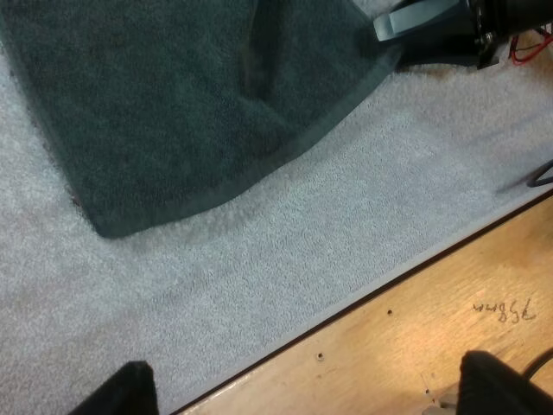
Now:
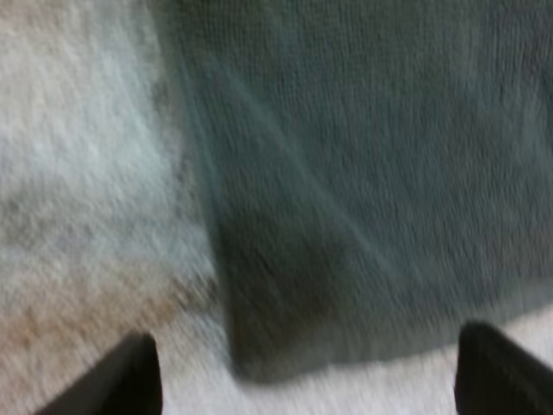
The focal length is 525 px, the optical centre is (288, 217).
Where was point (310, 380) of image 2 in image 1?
[147, 229]
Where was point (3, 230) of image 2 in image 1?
out of view
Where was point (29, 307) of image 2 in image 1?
out of view
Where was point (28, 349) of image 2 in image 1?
out of view
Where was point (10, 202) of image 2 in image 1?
out of view
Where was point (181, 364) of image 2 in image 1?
[70, 229]
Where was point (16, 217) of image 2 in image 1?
out of view
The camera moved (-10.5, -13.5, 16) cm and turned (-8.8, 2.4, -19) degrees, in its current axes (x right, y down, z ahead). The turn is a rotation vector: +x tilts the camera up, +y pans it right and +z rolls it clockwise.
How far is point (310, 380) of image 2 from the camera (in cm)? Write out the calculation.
Same point in image 1: (147, 229)
Lens distortion: small
With the camera's turn undone = (147, 229) rotated by (8.8, -2.4, 19) degrees = (139, 97)
Shift in y = 97 - 380 = -283 px
Pixels from centre = 97 - 217 = -120 px
Depth = (focal length × move down - pixels from centre × move ahead) / shift = (525 × (-13.5) - (-120) × 16) / (-283) = (-7087.5 - (-1920)) / (-283) = -5167.5 / (-283) = 18.3 cm
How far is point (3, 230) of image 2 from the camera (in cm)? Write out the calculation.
Same point in image 1: out of view, so can't triangulate
Estimated depth ≈ 13.8 cm
